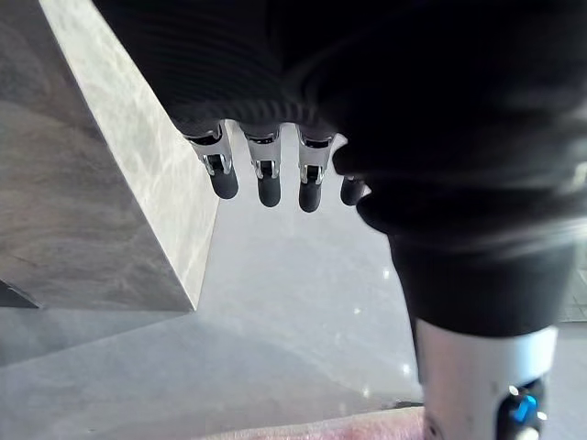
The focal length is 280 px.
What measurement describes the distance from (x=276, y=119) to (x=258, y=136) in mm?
32

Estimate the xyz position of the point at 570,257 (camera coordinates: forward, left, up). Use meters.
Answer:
(0.049, -0.046, -0.005)

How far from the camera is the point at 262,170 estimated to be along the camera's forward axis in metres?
0.149

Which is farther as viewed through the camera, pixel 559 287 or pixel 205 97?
pixel 205 97

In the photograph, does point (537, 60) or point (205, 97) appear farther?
point (205, 97)

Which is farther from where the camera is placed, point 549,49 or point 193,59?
point 193,59

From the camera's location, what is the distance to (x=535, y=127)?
0.042 m

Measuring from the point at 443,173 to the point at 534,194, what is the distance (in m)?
0.014

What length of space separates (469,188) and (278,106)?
0.050m

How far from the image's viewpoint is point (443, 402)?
0.202 feet

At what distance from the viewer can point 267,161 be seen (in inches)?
5.53

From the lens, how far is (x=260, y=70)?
0.061 meters

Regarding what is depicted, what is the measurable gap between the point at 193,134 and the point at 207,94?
3.9 centimetres

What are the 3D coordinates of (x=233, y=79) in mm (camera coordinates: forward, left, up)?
(65, 16, 35)

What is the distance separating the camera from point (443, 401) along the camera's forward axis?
6.2cm

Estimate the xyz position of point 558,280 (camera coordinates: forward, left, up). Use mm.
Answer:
(49, -45, -9)

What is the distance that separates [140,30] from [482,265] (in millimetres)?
78

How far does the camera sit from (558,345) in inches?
11.82

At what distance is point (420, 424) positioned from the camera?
225mm

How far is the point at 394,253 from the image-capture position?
0.061 metres

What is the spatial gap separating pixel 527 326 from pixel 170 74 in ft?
0.299
